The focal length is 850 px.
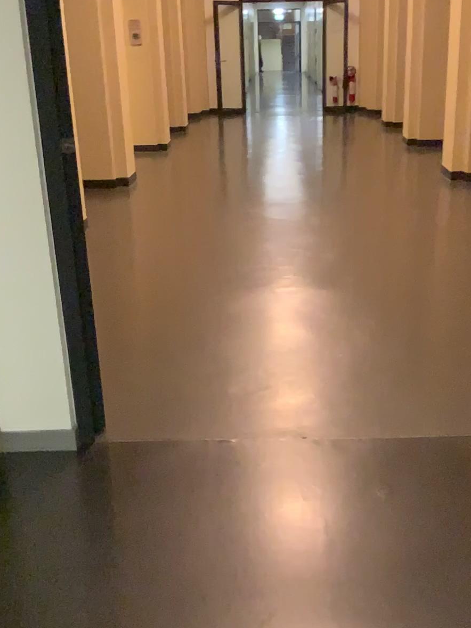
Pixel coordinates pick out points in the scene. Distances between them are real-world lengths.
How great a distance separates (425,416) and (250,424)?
707mm

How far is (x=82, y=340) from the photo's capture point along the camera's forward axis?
10.2 ft

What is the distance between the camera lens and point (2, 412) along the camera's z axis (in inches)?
124

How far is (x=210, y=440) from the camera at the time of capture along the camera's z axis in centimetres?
321

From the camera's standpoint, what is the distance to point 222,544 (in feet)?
8.23

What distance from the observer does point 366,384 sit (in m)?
3.68

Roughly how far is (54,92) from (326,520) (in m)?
1.63

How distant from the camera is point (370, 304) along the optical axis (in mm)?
4749

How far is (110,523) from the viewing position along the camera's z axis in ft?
8.69

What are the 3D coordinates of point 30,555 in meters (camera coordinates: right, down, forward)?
(-0.60, 0.71, 2.49)

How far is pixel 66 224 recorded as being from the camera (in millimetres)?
2963

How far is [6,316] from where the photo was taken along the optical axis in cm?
303

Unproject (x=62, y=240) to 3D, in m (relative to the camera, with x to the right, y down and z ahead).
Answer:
(-0.59, -0.25, 2.97)

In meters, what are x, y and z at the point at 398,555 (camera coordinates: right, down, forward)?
(0.47, 0.71, 2.41)
